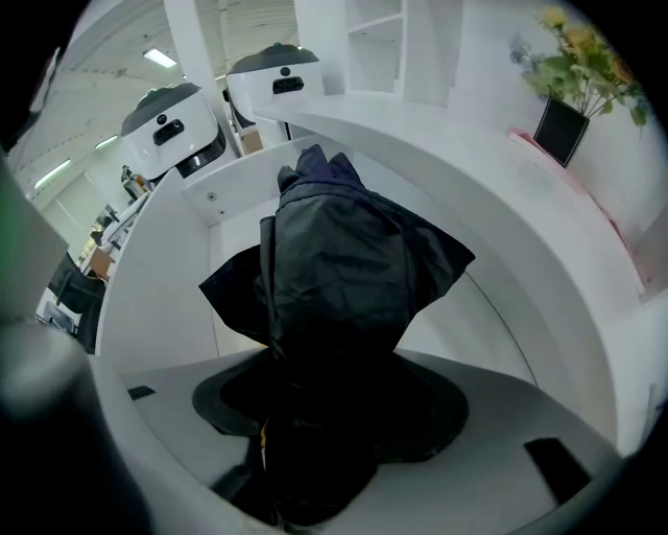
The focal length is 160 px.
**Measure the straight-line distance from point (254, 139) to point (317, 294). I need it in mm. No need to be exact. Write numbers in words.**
seven hundred sixty-four millimetres

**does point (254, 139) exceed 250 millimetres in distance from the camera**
yes

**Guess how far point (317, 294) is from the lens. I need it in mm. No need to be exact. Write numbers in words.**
seventy-five millimetres

